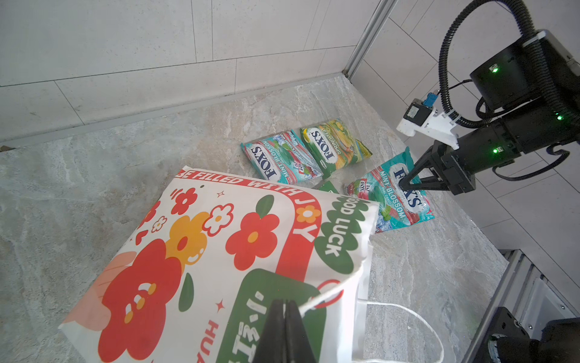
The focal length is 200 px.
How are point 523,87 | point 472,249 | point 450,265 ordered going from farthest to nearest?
point 472,249, point 450,265, point 523,87

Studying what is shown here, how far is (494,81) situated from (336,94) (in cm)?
42.6

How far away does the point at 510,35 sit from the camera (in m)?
0.463

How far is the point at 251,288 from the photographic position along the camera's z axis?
0.144m

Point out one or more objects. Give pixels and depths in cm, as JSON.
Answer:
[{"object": "teal packet", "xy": [386, 201], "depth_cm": 42.4}, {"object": "bag", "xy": [219, 251], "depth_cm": 17.4}]

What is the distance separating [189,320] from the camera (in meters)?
0.153

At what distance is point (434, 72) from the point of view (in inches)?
23.20

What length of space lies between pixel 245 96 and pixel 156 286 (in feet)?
1.559

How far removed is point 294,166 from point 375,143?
290 mm

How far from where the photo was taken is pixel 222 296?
0.151 m

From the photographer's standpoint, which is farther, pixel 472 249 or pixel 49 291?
pixel 472 249

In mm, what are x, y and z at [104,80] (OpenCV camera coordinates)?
(-321, -192, 370)

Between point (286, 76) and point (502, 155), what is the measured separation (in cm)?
52.4

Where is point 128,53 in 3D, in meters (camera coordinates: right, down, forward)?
(-0.270, -0.231, 0.360)

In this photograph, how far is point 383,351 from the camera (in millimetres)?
352

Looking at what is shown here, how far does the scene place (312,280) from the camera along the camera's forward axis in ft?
0.430

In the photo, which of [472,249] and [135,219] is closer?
[135,219]

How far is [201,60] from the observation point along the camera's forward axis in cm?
43.9
